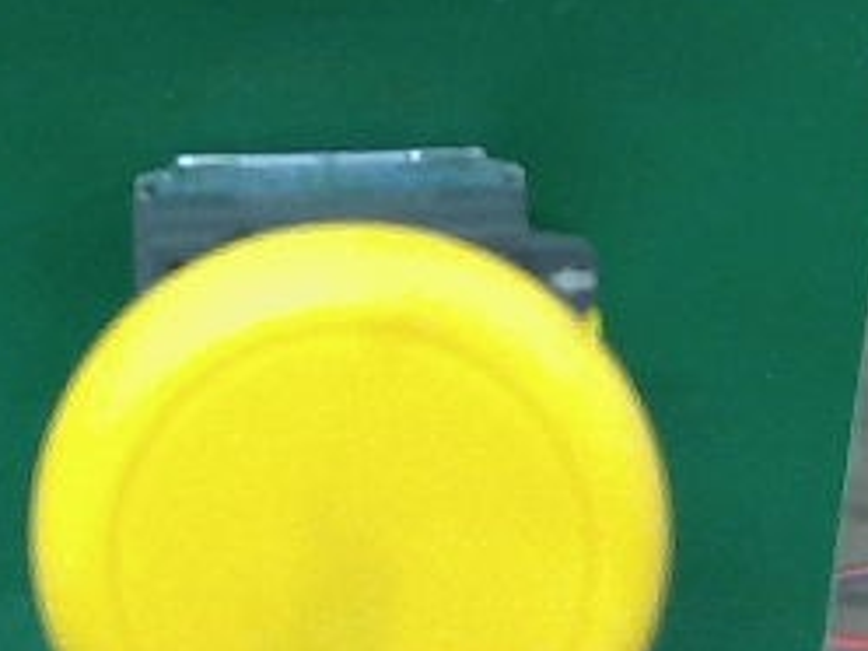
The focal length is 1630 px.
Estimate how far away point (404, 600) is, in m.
0.128
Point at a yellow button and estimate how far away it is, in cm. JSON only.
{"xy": [355, 509], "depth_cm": 12.7}
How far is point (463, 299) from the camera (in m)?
0.128
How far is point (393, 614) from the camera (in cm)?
12.8
